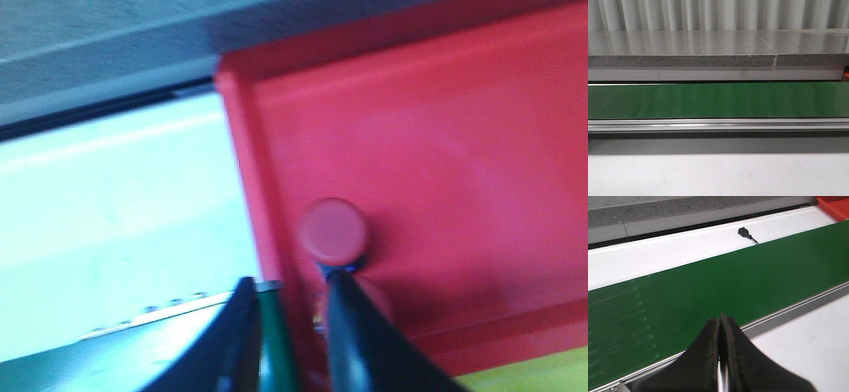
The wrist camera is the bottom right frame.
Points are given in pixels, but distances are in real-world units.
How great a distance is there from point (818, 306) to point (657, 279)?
1.026 ft

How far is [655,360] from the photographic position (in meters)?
0.252

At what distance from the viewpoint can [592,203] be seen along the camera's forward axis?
1.328 ft

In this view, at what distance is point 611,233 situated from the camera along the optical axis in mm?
458

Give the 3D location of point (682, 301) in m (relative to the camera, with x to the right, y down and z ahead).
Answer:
(-0.057, 0.026, 0.310)

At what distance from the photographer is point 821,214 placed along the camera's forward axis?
64.7cm

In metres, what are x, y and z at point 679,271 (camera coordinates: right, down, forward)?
(-0.068, -0.024, 0.349)

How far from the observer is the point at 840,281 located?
14.54 inches

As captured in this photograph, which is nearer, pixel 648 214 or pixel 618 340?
pixel 618 340

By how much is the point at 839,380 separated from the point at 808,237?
286mm

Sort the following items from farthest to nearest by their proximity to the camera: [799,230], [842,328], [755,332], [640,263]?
[799,230] → [640,263] → [842,328] → [755,332]

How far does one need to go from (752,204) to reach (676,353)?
463 mm

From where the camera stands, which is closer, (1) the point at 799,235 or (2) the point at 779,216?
(1) the point at 799,235

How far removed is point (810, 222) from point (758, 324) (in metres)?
0.448

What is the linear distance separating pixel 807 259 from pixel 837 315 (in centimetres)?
12.8

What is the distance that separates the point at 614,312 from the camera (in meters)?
0.290

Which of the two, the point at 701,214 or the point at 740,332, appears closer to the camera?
the point at 740,332

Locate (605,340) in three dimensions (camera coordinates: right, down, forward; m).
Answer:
(-0.147, 0.073, 0.263)

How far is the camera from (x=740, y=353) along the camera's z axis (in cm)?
7.7

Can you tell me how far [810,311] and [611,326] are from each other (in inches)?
13.93

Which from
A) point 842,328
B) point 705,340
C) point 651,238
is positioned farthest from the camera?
point 651,238

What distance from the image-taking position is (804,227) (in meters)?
0.592

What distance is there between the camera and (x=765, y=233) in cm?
55.7
